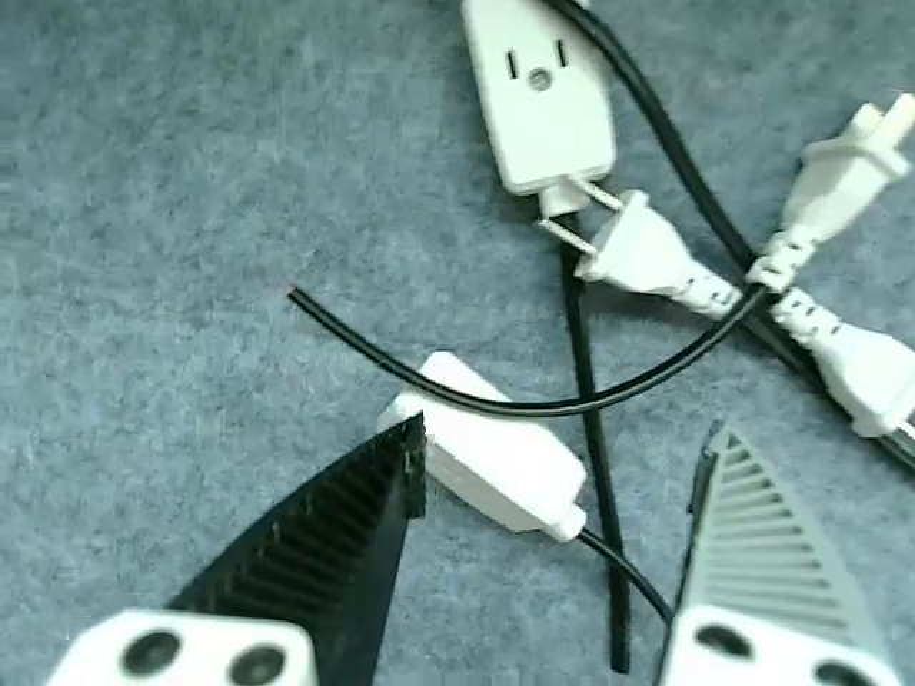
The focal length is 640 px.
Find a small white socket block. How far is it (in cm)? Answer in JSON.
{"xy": [493, 458], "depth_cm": 15.8}
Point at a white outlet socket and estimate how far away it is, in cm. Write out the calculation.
Pixel: (538, 93)
Edges: (483, 114), (606, 88)
Size in the image = √((606 − 483)² + (114 − 88)²) = 126 px
Physical size ≈ 2.9 cm
Depth = focal length × physical size / size in the image = 640 × 2.9 / 126 = 14.7 cm
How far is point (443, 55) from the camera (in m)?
0.174
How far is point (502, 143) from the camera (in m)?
0.152
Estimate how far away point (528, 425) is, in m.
0.160
